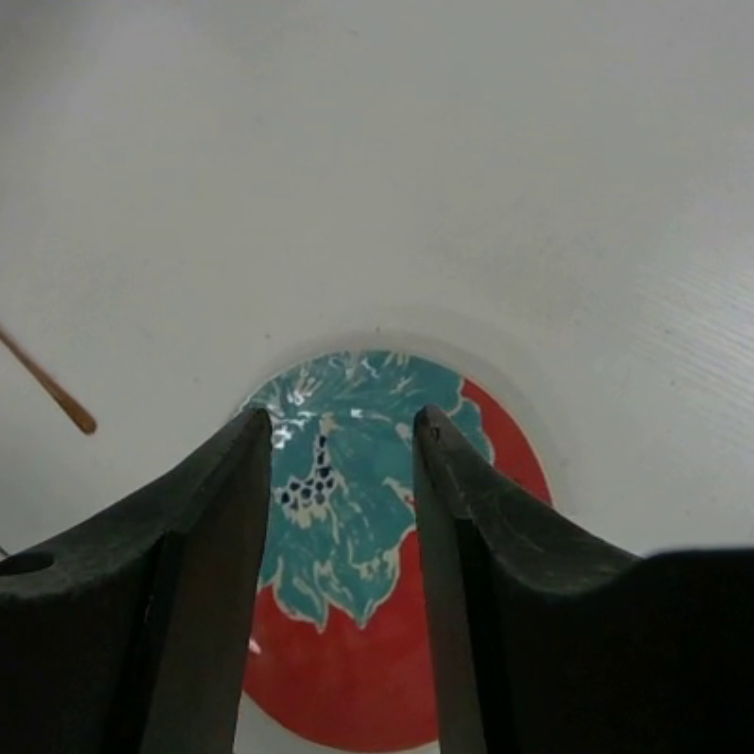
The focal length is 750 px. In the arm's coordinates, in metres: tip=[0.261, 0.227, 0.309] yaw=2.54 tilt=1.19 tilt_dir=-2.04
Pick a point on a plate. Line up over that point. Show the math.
Plate: pixel (346, 622)
Spot straight below the gripper: (519, 504)
Offset right in the picture ≈ -0.097 m
Offset up in the picture ≈ -0.062 m
Picture right, in the arm's axes = (cos(yaw), sin(yaw)) = (cos(2.54), sin(2.54)) = (-0.824, 0.566)
Picture up, in the arm's axes = (-sin(yaw), cos(yaw)) = (-0.566, -0.824)
Move = offset right × picture right + offset up × picture up = -0.097 × (-0.824, 0.566) + (-0.062) × (-0.566, -0.824) = (0.115, -0.004) m
Goal = tip + move = (0.261, 0.227) + (0.115, -0.004) = (0.376, 0.223) m
Length of the move = √(0.115² + (-0.004)²) = 0.115 m
Lined up before moving (within 0.02 m)? 0.115 ≥ 0.02, so no
